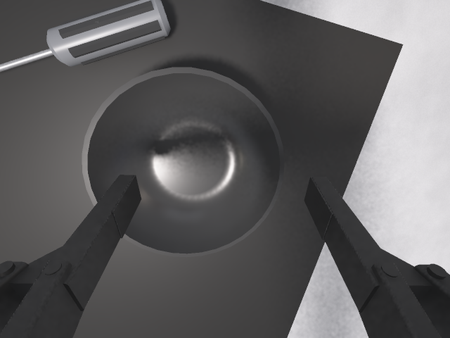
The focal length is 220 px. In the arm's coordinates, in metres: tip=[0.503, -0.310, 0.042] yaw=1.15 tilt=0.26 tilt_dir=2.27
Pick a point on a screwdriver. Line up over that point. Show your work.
Screwdriver: pixel (103, 34)
Spot straight below the gripper: (215, 162)
Offset right in the picture ≈ -0.063 m
Offset up in the picture ≈ 0.079 m
Picture right, in the arm's axes = (cos(yaw), sin(yaw)) = (cos(1.15), sin(1.15)) = (0.408, 0.913)
Picture up, in the arm's axes = (-sin(yaw), cos(yaw)) = (-0.913, 0.408)
Move = offset right · picture right + offset up · picture up = -0.063 · (0.408, 0.913) + 0.079 · (-0.913, 0.408) = (-0.098, -0.025) m
Target = tip + move = (0.503, -0.310) + (-0.098, -0.025) = (0.405, -0.335) m
Distance to move = √((-0.098)² + (-0.025)²) = 0.101 m
Lined up before moving (within 0.02 m)? 0.101 ≥ 0.02, so no
